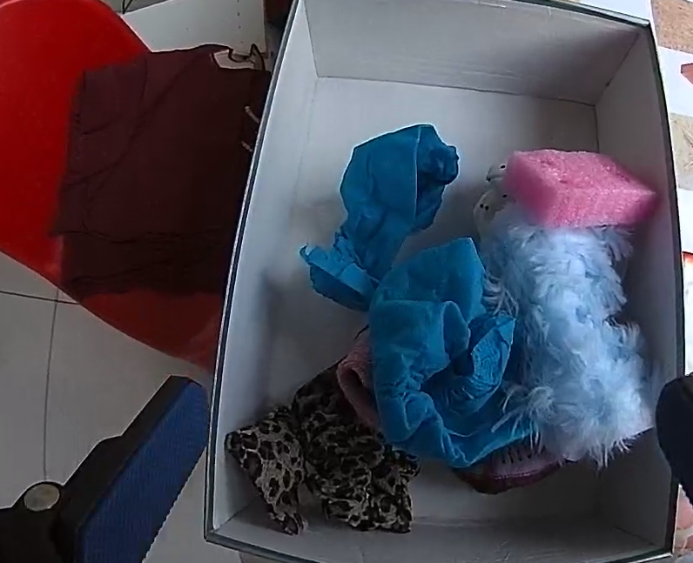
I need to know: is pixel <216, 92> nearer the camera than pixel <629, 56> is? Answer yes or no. no
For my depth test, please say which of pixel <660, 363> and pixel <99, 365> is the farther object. pixel <99, 365>
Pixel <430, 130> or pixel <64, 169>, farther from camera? pixel <64, 169>
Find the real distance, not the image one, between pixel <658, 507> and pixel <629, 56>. approx. 25.3 centimeters
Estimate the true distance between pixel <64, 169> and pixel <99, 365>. approx. 42.3 centimeters
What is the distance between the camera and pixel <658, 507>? approx. 19.8 centimeters
